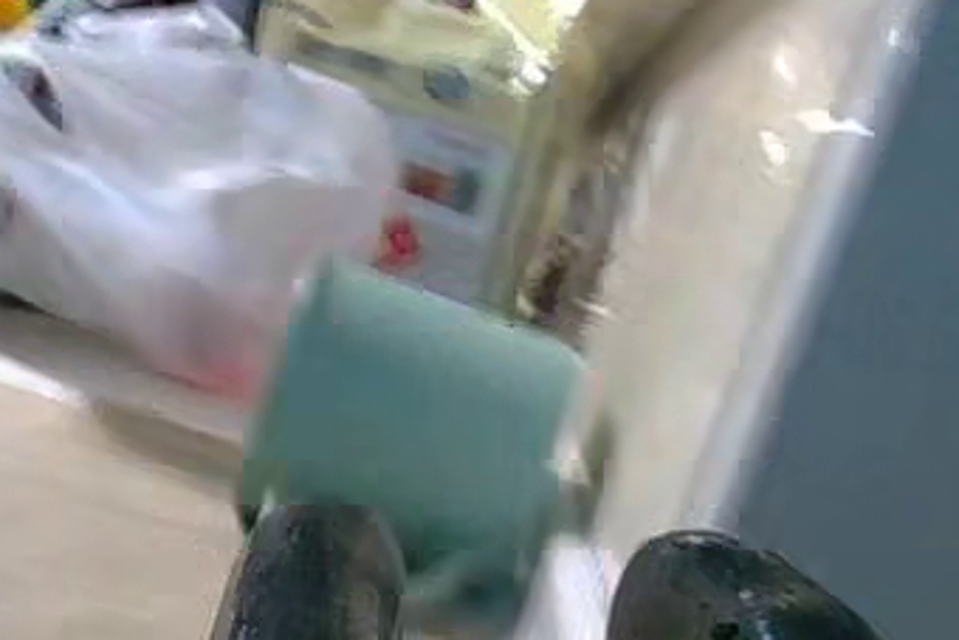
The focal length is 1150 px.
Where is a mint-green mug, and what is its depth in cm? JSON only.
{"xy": [413, 407], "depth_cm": 31.0}
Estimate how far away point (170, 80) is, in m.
0.441
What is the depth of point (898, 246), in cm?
19.2
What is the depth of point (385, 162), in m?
0.470
